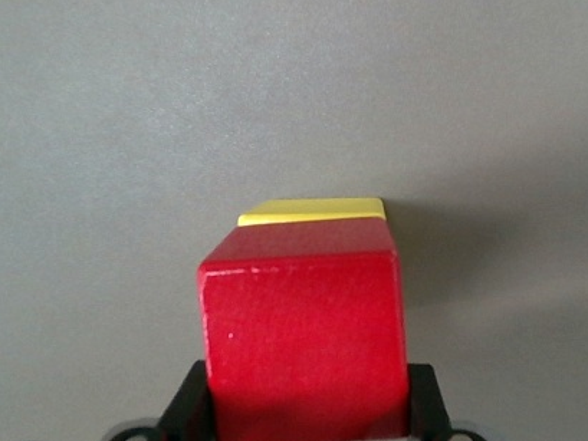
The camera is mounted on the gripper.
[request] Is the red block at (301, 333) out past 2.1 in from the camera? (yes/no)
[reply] Yes.
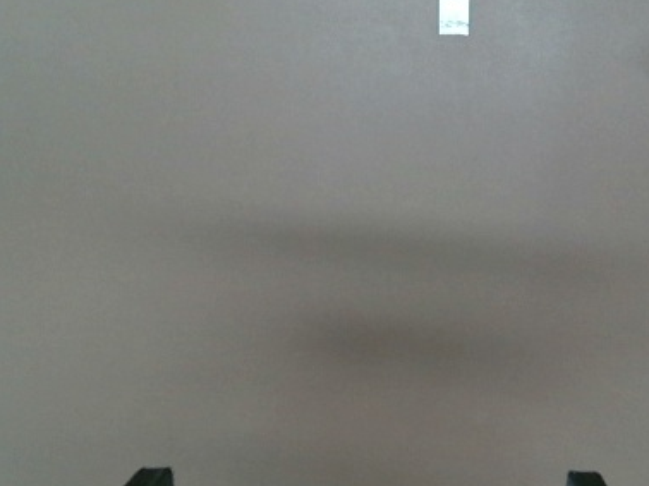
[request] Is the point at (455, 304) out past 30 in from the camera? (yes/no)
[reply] No.
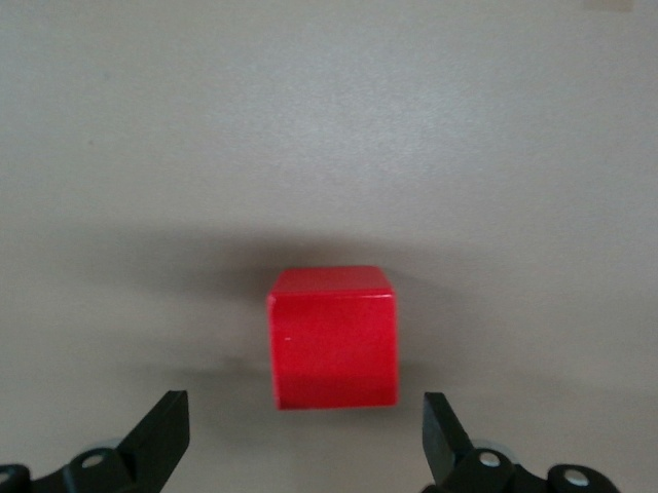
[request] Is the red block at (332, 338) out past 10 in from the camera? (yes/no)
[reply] No.
